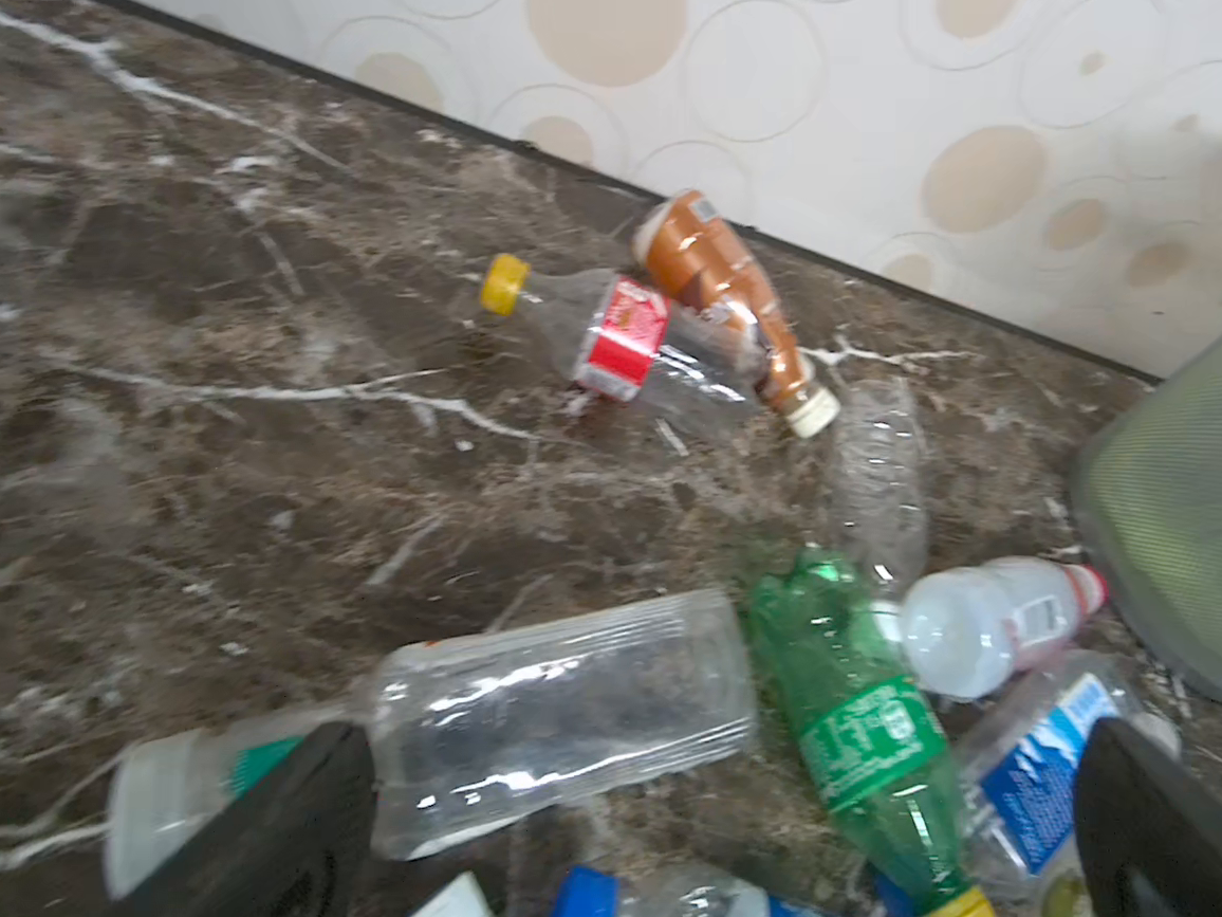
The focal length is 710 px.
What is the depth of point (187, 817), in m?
0.209
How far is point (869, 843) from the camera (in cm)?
29.8
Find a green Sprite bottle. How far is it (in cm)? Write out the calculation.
Pixel: (870, 737)
Endpoints: (816, 784), (941, 730)
Size in the image = sqrt((941 - 816)^2 + (784 - 730)^2) = 136 px
Physical size ≈ 5.9 cm
Distance = focal length * physical size / size in the image = 710 * 5.9 / 136 = 30.8 cm
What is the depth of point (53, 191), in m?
0.330
